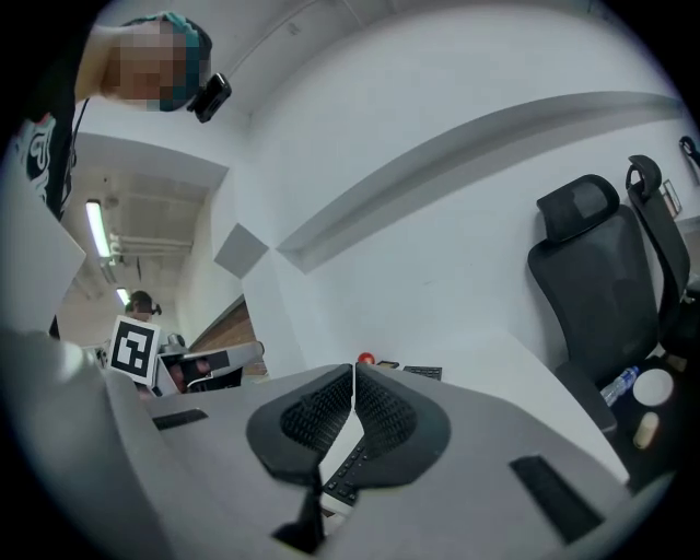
depth of the point at x=396, y=222
I'd estimate 708 millimetres.
I want the depth gap: how far behind the point at x=261, y=340 is the point at x=203, y=232?
The point at x=203, y=232 is 860 millimetres farther back.
Along the viewing direction, how far away is the point at x=294, y=254?
I'd estimate 969 millimetres.
Checking: how far is the point at x=499, y=214 from my camera right now?
About 500 millimetres from the camera.
What distance is the point at x=480, y=283 from the camera at?
Close to 550 millimetres.
Where along the depth axis is the point at x=393, y=386, counting from the camera?
74 millimetres, roughly.
